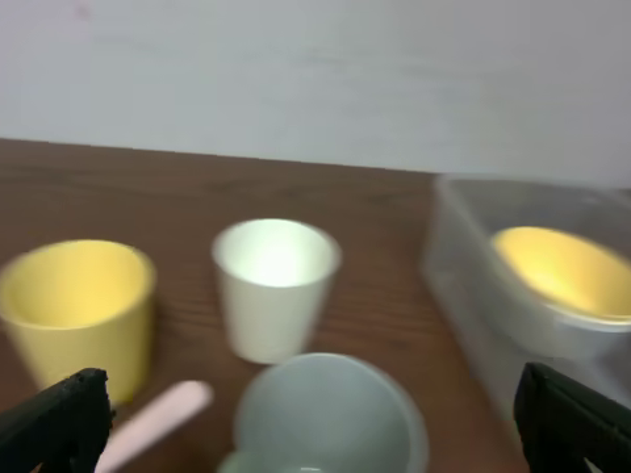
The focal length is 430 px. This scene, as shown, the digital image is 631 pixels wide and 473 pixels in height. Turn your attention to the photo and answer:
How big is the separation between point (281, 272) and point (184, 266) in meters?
0.112

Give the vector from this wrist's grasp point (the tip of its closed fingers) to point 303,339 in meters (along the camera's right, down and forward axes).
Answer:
(-0.006, 0.039, 0.208)

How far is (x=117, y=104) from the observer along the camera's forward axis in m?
0.536

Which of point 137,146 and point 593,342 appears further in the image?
point 137,146

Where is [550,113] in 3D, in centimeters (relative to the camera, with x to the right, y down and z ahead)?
(32.3, -17.0, 59.4)

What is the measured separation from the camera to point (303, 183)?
0.551m

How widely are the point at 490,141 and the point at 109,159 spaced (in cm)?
51.8

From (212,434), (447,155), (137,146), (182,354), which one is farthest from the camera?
(447,155)

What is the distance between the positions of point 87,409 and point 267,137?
0.523 m

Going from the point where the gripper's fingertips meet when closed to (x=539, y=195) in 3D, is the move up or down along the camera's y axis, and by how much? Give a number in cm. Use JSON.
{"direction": "up", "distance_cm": 7.3}

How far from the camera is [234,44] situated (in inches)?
20.02

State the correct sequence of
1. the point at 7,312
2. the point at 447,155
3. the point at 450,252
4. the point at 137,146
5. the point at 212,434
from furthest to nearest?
the point at 447,155 → the point at 137,146 → the point at 450,252 → the point at 212,434 → the point at 7,312

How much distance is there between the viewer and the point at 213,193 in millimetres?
498

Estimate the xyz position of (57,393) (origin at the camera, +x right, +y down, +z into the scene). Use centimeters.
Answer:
(-4.8, 2.9, 7.7)

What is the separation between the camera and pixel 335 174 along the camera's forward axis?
23.12 inches

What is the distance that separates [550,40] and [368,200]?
304 millimetres

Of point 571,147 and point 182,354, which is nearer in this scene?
point 182,354

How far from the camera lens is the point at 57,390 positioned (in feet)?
0.256

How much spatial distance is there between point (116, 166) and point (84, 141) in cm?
8.0

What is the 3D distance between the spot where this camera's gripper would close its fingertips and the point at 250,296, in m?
0.164

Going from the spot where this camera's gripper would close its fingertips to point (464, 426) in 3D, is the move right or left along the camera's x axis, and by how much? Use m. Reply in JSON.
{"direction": "right", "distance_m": 0.103}

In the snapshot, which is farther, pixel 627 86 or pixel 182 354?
pixel 627 86

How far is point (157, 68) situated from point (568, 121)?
1.829 feet

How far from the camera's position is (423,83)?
0.556m

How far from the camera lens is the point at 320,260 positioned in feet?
0.957

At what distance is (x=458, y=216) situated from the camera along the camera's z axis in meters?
0.328

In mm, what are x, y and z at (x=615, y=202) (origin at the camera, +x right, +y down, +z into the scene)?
(270, -30, 388)
